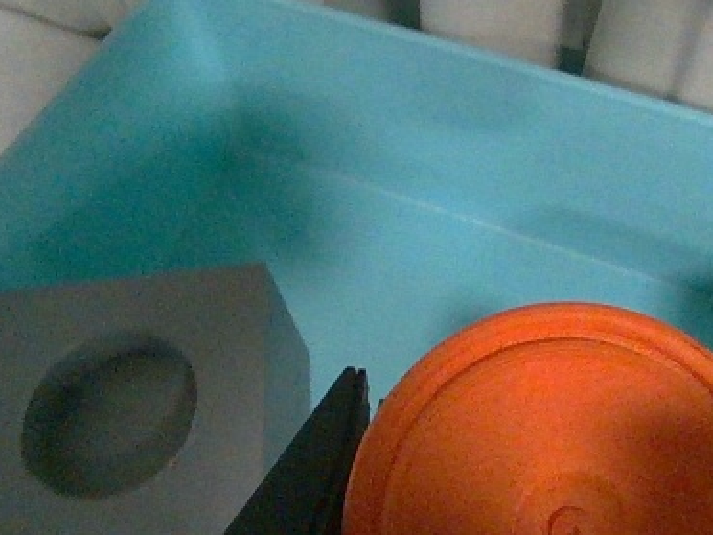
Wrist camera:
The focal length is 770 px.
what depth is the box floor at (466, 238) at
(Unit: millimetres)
It's about 356 millimetres away.
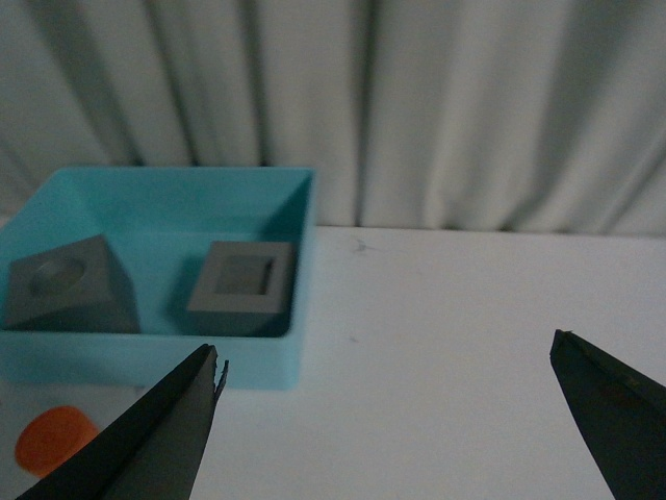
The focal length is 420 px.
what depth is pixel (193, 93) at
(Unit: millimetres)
It's about 425 millimetres away.
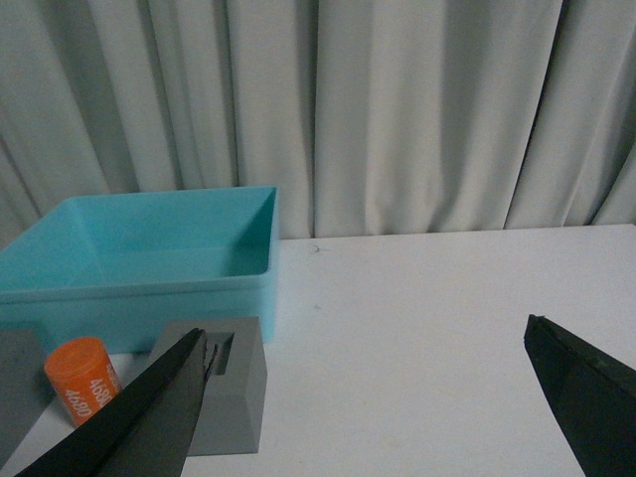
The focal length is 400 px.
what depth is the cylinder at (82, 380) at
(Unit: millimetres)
It's about 331 millimetres away.
